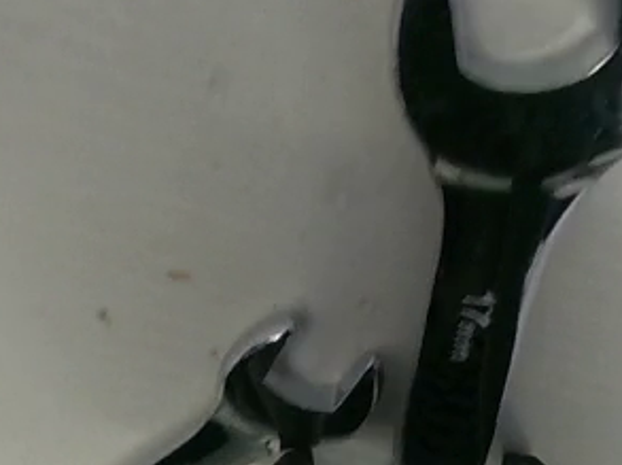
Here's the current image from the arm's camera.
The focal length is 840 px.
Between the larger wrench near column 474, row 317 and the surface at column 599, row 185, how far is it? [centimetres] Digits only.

2.6

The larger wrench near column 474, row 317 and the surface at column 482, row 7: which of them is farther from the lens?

larger wrench near column 474, row 317

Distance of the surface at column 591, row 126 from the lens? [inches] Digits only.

4.0

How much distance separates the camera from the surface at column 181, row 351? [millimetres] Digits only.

135

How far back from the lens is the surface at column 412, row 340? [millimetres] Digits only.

127

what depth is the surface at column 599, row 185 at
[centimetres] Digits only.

10.9

